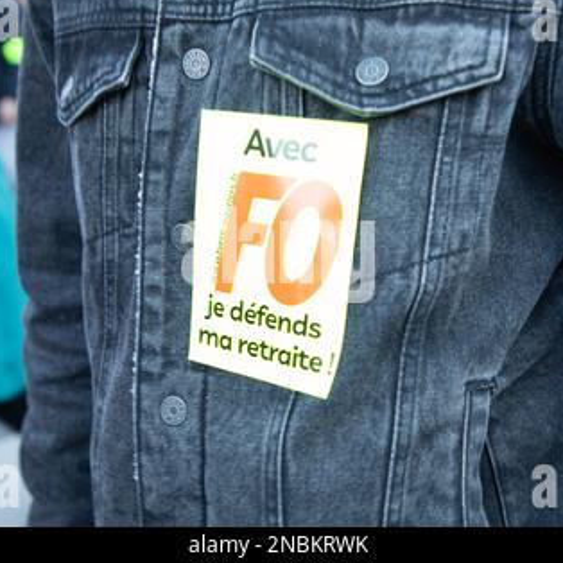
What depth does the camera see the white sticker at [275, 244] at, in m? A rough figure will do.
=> Approximately 0.88 m.
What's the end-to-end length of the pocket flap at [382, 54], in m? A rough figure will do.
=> Approximately 0.13 m.
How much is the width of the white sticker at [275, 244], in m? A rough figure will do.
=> Approximately 0.08 m.
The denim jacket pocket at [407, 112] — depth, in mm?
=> Approximately 846 mm.
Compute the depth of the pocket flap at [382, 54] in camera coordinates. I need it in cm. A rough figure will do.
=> Approximately 85 cm.
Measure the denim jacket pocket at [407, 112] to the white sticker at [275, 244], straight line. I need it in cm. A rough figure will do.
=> Approximately 10 cm.
